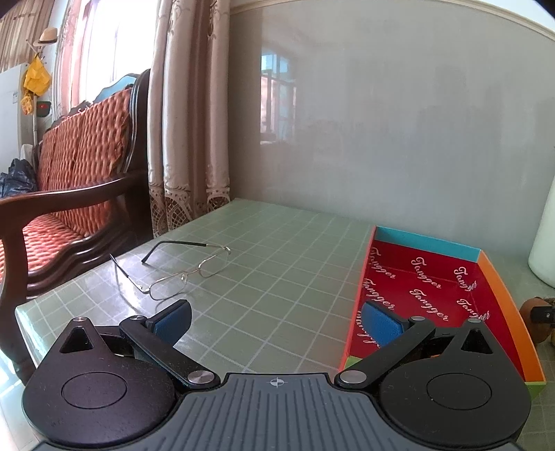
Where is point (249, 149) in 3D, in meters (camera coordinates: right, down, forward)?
(-0.070, -0.230, 0.629)

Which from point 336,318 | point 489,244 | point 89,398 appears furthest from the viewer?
point 489,244

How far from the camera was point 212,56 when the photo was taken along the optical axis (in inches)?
19.25

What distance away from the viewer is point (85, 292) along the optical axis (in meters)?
0.253

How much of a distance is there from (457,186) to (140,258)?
586 millimetres

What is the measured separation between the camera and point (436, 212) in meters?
0.468

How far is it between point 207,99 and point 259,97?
0.127 m

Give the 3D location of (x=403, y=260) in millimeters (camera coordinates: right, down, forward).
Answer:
(176, 29, 332)

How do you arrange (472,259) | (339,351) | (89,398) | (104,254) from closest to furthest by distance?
(89,398) < (339,351) < (472,259) < (104,254)

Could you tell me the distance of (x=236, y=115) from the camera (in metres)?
0.610

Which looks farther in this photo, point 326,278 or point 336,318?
point 326,278

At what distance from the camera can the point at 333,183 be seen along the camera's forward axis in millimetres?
559

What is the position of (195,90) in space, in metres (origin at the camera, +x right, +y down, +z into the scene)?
(-0.199, -0.361, 0.532)

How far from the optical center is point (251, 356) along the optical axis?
0.204 meters

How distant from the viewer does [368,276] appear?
32.2 centimetres

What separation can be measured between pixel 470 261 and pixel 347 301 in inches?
7.72

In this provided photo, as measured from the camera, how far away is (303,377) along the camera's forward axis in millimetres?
62

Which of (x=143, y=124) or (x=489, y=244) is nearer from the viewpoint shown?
(x=489, y=244)

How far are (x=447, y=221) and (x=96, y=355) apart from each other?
580mm

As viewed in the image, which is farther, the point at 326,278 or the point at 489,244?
the point at 489,244

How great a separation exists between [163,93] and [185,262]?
42.4 cm

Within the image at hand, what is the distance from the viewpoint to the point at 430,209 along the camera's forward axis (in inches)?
18.60

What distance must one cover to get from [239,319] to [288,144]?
45.1 centimetres
